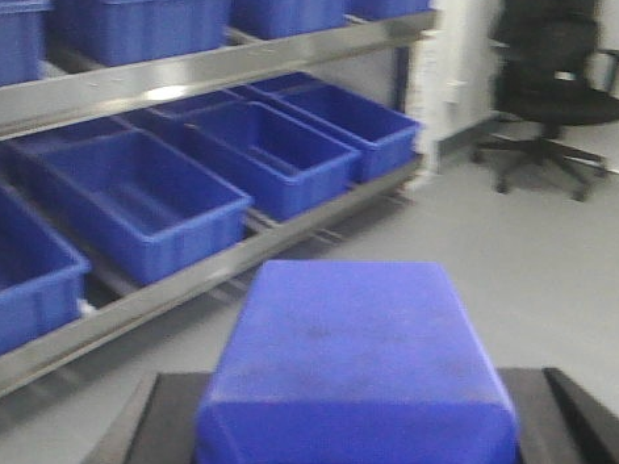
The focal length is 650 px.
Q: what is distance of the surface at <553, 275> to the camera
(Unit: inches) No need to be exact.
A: Close to 84 in.
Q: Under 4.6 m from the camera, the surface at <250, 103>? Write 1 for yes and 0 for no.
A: 1
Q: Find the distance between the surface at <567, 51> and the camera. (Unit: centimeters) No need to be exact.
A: 268 cm or so.
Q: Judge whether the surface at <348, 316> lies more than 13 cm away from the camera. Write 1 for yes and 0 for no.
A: 0
